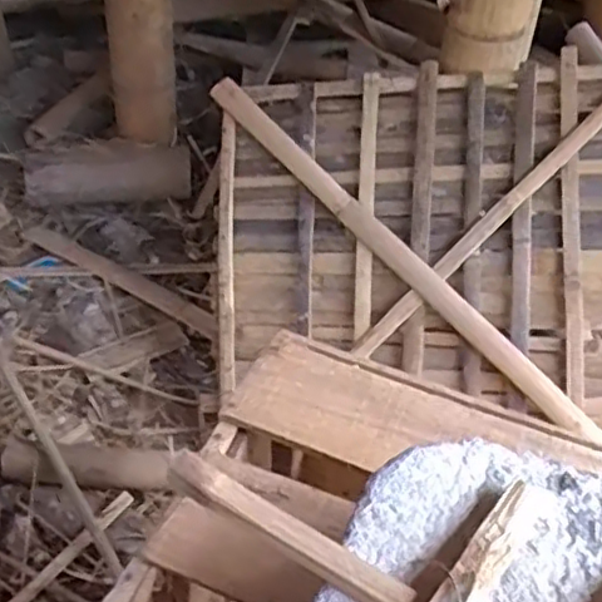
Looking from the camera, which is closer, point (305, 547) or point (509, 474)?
point (305, 547)

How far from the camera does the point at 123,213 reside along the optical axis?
1.277 m

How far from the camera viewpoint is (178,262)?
4.011 feet

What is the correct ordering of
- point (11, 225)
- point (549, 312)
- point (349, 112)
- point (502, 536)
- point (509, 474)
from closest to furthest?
point (502, 536) → point (509, 474) → point (549, 312) → point (349, 112) → point (11, 225)

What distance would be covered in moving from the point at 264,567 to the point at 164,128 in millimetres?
952

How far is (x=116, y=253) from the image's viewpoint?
1241 mm

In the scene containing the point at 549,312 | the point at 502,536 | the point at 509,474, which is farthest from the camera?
the point at 549,312

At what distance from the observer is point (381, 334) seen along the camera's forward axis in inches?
36.25

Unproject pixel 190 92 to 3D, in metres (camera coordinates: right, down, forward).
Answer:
(-0.231, -0.434, 1.644)

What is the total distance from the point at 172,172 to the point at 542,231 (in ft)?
2.125

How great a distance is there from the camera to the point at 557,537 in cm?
40.8

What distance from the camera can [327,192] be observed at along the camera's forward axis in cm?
96.2

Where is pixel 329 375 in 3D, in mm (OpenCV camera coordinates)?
(22, 58, 621)

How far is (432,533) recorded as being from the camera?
407 mm

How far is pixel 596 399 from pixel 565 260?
15.8cm

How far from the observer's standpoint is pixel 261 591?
1.609 feet

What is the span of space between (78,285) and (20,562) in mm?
434

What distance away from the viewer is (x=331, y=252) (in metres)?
0.970

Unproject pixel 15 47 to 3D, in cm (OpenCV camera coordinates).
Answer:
(-65.2, -58.0, 179.8)

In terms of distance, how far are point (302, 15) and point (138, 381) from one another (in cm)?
62.3

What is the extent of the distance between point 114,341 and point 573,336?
0.602 m

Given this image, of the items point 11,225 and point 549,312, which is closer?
point 549,312

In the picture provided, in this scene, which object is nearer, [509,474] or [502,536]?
[502,536]
